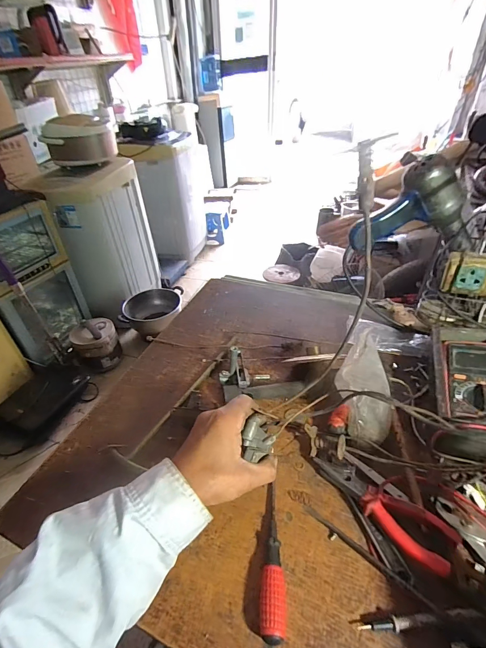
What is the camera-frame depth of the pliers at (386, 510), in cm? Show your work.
Edge pixels: (314, 459), (450, 575)
Actual span across the line of sight ≈ 19.2 cm
Apparent span = √((450 − 314)² + (575 − 459)²) = 179 px
Focal length ≈ 330 px
Distance = focal length × actual span ÷ apparent span = 330 × 19.2 ÷ 179 = 35.4 cm
